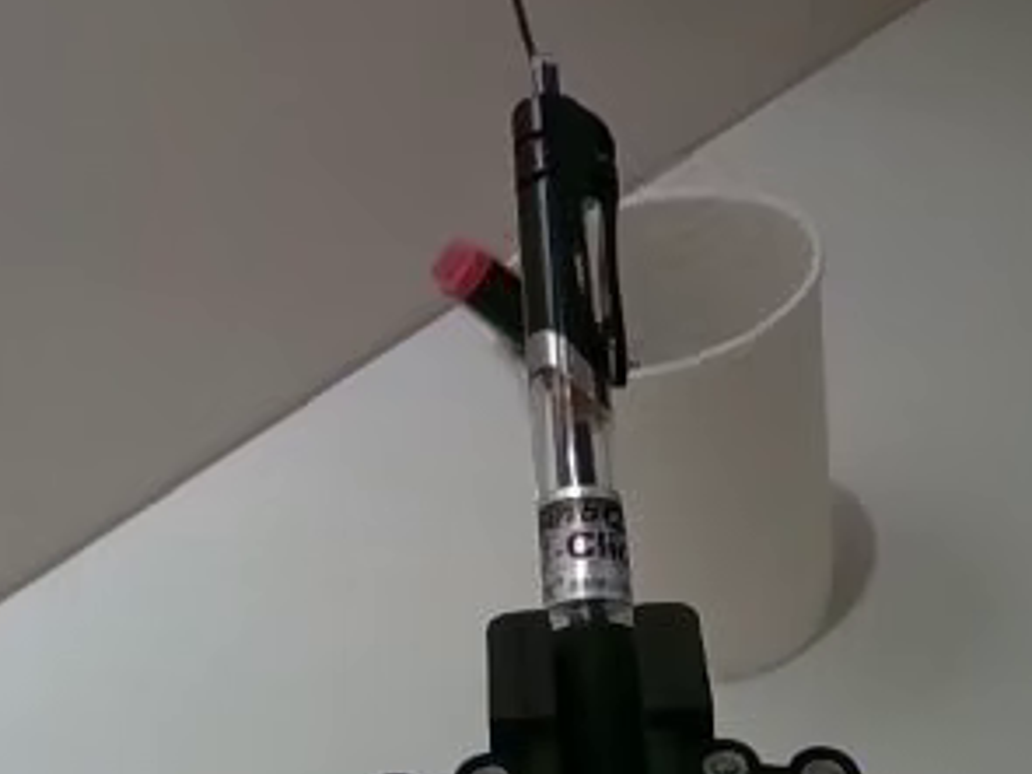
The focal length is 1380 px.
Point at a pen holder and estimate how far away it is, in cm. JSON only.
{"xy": [718, 467], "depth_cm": 33.3}
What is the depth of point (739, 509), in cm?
34.2
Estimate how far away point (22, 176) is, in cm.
46.9
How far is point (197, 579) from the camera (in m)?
0.464
